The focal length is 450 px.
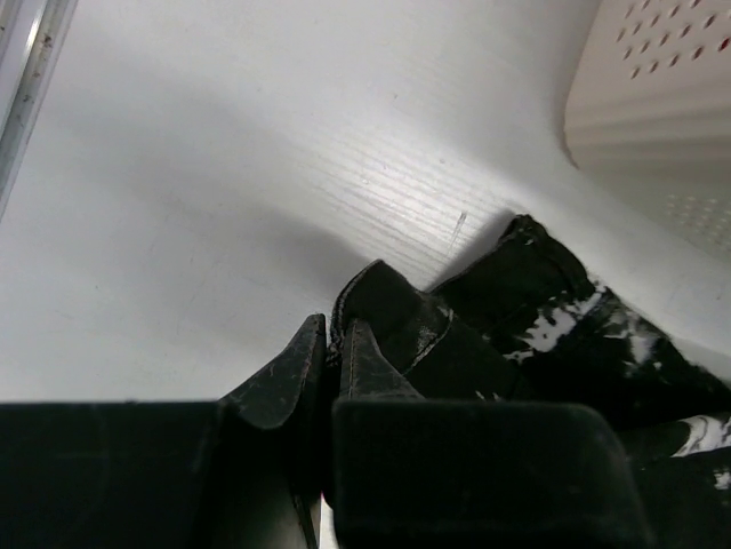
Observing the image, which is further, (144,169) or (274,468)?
(144,169)

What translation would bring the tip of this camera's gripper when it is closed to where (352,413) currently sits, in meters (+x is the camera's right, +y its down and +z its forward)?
(0.005, -0.007, -0.115)

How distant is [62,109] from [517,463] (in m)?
0.26

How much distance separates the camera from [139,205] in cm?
22.9

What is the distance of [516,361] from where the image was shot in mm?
265

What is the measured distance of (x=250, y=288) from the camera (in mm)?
246

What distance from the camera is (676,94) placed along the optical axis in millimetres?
164

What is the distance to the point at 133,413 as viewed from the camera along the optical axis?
0.03 m

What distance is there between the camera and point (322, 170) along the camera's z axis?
0.24 meters

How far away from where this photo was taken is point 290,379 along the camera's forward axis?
0.301 ft

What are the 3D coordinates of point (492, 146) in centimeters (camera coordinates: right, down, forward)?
(7.5, -7.3, 24.6)

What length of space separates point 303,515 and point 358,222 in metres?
0.19

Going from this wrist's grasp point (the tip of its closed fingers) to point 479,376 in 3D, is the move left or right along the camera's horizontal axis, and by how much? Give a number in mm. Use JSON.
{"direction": "right", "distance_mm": 70}

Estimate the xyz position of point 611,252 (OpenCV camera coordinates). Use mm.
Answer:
(154, -16, 270)

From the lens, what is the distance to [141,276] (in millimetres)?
237

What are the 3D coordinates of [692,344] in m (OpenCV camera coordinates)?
(0.222, 0.044, 0.293)

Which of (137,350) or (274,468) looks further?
(137,350)

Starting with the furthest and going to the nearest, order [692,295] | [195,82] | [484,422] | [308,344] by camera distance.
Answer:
[692,295], [195,82], [308,344], [484,422]

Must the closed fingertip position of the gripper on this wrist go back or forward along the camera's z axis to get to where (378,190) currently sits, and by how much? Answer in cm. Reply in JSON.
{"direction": "forward", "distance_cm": 9.4}

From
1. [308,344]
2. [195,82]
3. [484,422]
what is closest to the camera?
[484,422]

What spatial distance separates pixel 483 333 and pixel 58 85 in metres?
0.25

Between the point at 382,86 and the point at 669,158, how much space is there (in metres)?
0.14

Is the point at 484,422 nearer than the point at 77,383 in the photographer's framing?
Yes

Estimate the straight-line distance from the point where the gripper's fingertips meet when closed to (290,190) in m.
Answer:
0.11

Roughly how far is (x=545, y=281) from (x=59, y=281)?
0.868ft

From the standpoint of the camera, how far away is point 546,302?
25.9 centimetres

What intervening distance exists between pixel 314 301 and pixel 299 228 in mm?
42
